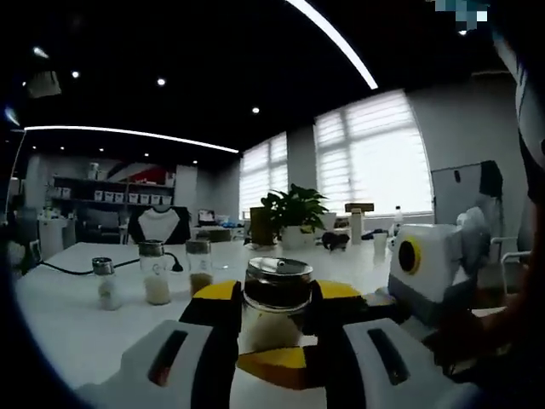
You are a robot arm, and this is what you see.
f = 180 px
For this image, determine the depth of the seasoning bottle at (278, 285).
0.09m
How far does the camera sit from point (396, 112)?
1.85m
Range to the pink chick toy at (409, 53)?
This image doesn't seem to have a pink chick toy in it.
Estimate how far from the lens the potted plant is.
0.98m
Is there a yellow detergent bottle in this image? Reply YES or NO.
NO
